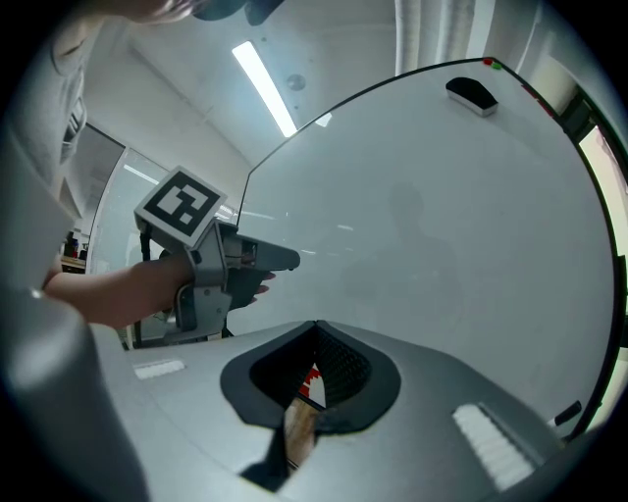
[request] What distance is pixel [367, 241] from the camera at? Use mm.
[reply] 263
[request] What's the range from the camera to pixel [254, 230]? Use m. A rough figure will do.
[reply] 0.58
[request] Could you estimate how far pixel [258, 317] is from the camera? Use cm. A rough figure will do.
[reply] 45
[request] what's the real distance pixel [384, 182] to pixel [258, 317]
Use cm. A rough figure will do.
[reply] 52
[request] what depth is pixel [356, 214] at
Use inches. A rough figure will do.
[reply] 11
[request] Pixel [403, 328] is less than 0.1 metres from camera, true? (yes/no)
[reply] No
